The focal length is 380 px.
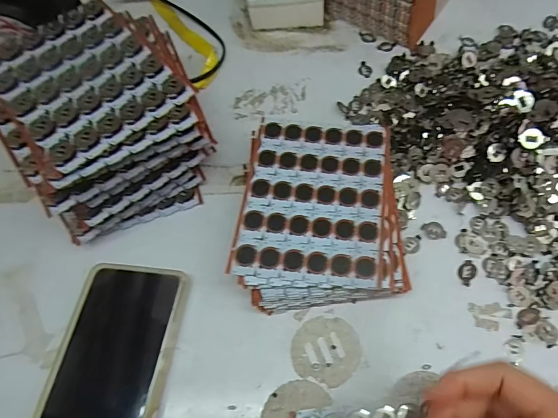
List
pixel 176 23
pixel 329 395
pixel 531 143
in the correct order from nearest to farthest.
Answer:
pixel 329 395 < pixel 531 143 < pixel 176 23

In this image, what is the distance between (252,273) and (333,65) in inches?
10.84

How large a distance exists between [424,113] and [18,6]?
0.378m

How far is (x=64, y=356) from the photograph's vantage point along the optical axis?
0.304 metres

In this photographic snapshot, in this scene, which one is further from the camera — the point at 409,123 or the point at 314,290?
the point at 409,123

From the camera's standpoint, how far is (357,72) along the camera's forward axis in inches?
17.04

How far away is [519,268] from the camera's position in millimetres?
296

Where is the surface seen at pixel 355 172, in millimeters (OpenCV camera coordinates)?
(67, -30, 320)

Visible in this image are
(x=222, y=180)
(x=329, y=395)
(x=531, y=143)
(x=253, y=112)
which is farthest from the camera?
(x=253, y=112)

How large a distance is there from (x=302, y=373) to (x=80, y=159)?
22.2 centimetres

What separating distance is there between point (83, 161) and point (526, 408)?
0.316 meters

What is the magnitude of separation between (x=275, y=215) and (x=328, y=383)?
0.449 ft

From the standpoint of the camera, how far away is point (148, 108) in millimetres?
304

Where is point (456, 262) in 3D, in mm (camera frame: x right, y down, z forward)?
(155, 47, 310)

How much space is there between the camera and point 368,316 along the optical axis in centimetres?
29.8

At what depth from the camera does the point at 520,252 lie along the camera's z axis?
11.93 inches

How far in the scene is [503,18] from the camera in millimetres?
449

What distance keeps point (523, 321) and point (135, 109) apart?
1.117 feet

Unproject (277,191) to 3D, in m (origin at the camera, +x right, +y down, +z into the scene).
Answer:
(0.001, -0.014, 0.320)

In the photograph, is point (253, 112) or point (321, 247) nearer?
point (321, 247)

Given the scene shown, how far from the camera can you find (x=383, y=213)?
29.8 centimetres

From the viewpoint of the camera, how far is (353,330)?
0.964 ft

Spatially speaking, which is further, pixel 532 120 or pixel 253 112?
pixel 253 112
